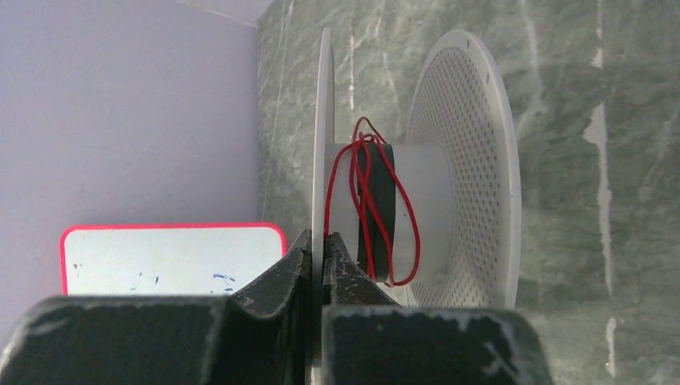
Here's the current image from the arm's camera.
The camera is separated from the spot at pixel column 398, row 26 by 12.3 in.
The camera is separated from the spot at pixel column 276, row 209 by 21.3 in.
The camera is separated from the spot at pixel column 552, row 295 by 8.1 in.
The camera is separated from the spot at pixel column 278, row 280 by 3.5 in.
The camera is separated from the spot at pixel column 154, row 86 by 21.3 in.
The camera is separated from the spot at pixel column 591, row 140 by 7.4 in.
